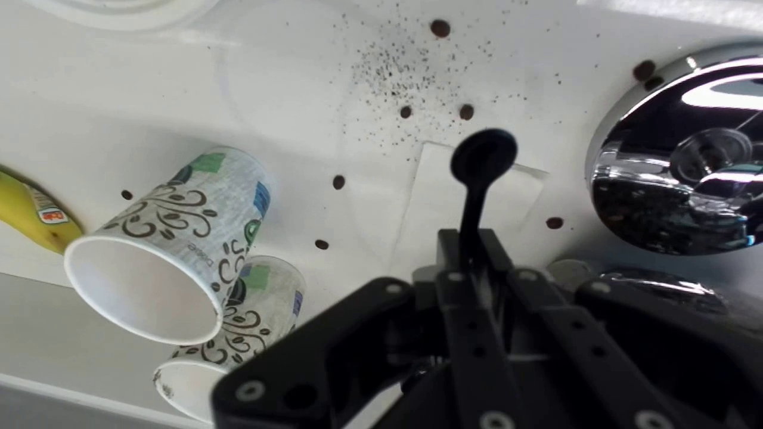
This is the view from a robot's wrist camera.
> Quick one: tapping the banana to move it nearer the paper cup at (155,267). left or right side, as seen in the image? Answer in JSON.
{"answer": "left"}
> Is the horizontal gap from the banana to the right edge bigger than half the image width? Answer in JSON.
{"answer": "yes"}
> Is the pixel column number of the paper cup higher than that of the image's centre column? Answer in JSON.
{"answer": "no"}
